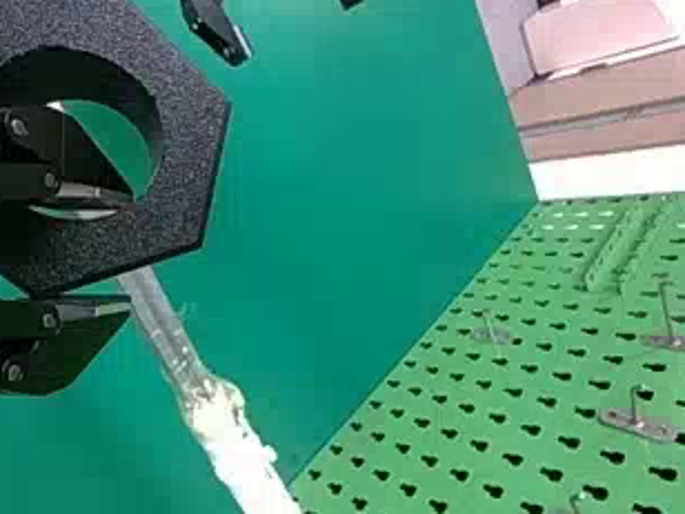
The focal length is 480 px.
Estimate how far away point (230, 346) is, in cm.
66.8
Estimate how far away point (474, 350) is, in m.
0.801
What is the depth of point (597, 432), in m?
0.577
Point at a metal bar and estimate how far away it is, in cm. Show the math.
Location: (167, 337)
Edge pixels: (180, 410), (229, 383)
Size in pixels = √((229 - 180)² + (410 - 383)²) = 56 px
Physical size ≈ 3.6 cm
Distance from the camera = focal length · physical size / size in pixels = 480 · 3.6 / 56 = 30.9 cm
